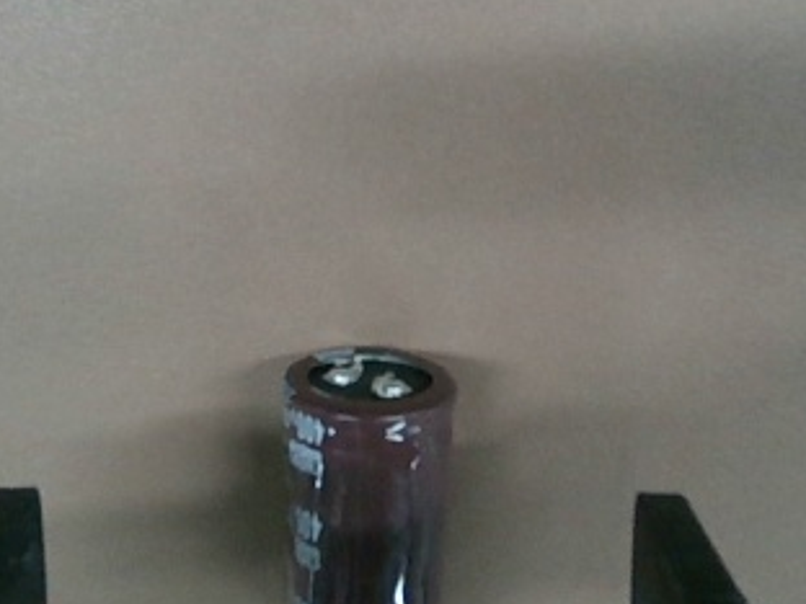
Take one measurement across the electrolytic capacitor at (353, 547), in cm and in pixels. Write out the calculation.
Physical span ≈ 2.5 cm
Endpoints: (290, 547), (440, 549)
Apparent span = √((440 − 290)² + (549 − 547)²) = 150 px
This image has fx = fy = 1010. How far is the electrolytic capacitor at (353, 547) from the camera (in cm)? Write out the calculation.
Distance from the camera = focal length × physical span / apparent span = 1010 × 2.5 / 150 = 16.8 cm
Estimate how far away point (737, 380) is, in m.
0.18
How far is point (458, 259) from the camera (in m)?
0.18
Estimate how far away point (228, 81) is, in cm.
17.4
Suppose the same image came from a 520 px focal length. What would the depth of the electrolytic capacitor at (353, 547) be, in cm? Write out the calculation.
Distance from the camera = focal length × physical span / apparent span = 520 × 2.5 / 150 = 8.7 cm
